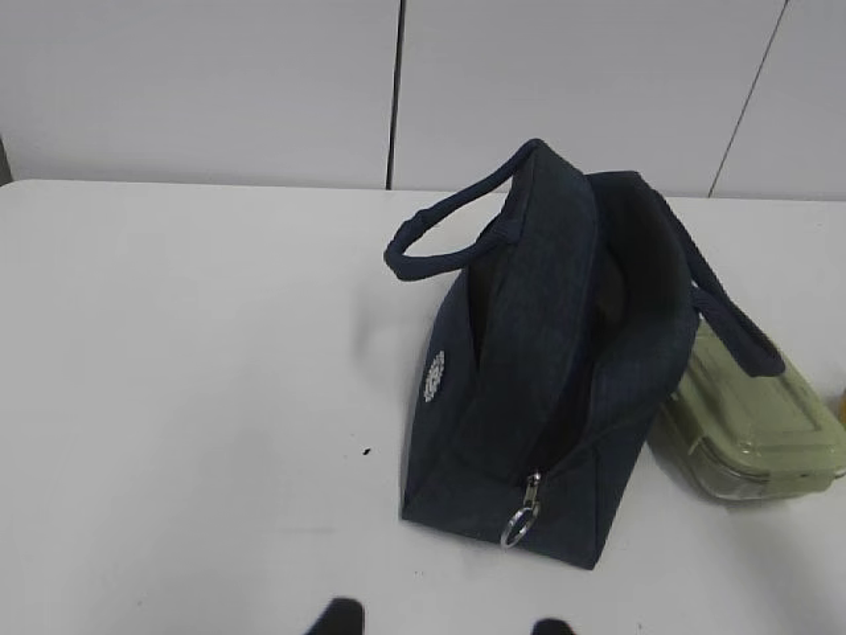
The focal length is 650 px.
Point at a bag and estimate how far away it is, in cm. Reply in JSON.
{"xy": [569, 320], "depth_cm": 32.4}
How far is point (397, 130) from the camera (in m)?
0.715
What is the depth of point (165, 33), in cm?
62.2
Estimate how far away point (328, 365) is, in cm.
52.4
